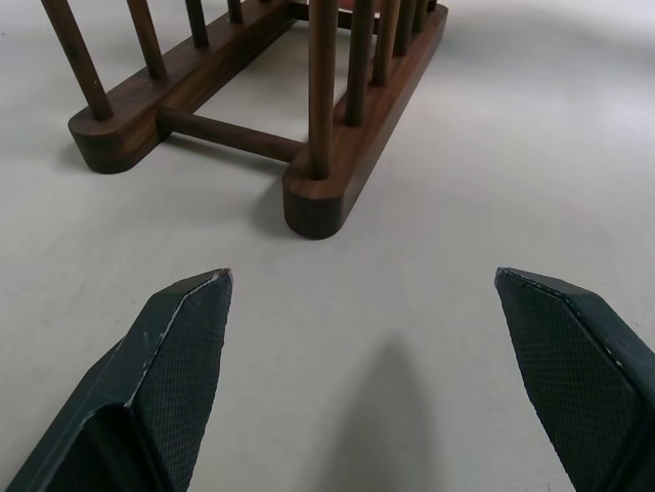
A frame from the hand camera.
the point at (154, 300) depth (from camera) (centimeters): 7.6
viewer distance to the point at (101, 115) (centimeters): 16.4
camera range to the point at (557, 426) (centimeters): 7.7
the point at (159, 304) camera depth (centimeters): 7.4
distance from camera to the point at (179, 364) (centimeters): 7.1
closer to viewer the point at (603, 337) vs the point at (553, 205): point at (603, 337)
